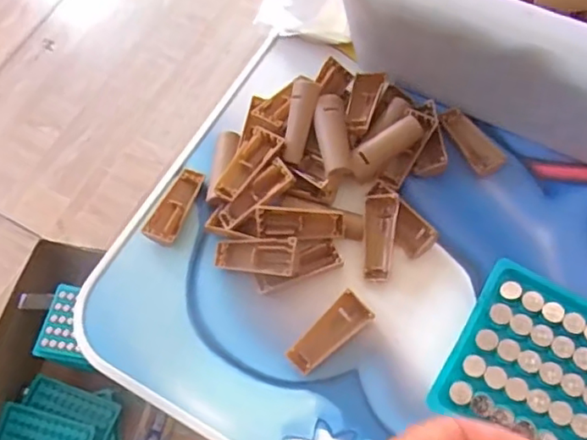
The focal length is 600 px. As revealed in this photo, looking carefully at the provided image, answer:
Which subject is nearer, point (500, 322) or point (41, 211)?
point (500, 322)

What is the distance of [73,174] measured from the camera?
3.457ft

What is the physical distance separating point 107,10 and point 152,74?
6.91 inches

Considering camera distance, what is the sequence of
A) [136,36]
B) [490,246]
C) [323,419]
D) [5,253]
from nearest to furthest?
[323,419], [490,246], [5,253], [136,36]

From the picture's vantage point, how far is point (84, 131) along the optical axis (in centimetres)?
106.3

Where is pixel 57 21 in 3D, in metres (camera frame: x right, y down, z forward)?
(-0.463, -0.390, 1.194)

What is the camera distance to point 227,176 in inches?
14.05

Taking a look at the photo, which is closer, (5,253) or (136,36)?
(5,253)

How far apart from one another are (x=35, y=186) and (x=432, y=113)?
83.4cm

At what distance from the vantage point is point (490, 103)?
1.182ft

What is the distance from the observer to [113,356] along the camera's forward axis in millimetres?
336

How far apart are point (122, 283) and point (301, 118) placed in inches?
5.69

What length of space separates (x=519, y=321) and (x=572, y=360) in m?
0.032

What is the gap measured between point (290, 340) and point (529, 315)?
130 mm

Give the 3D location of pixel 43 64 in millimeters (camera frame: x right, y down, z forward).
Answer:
(-456, -284, 1113)

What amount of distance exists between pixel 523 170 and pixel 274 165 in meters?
0.150

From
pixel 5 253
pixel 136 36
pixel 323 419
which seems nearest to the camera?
pixel 323 419

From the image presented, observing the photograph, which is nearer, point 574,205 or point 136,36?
point 574,205

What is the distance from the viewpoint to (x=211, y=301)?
34.5 centimetres

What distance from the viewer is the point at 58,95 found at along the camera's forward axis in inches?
42.17

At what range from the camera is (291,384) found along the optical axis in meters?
0.318

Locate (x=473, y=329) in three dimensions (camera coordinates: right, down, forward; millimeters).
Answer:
(96, 58, 313)

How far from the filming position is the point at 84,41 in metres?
1.145
